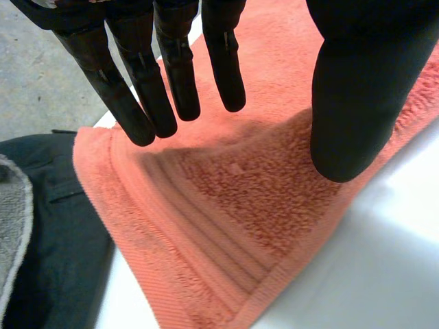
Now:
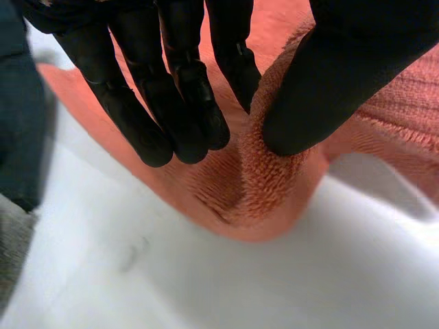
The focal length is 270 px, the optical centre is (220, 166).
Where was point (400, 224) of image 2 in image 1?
out of view
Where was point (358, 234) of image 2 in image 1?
out of view
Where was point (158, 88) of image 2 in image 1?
moved
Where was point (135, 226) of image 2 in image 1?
out of view
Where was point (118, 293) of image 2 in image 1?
out of view
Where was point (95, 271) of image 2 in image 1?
out of view
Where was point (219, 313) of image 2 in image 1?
out of view
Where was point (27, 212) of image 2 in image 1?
out of view
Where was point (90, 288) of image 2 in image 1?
out of view
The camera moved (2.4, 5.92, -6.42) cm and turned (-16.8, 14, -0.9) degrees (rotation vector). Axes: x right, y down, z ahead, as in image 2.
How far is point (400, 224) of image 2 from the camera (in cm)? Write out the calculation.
Match in image 1: out of view, so can't triangulate
Depth by eye ≈ 15.1 cm
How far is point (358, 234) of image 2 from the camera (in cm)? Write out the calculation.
Match in image 1: out of view, so can't triangulate
Depth by eye ≈ 15.4 cm
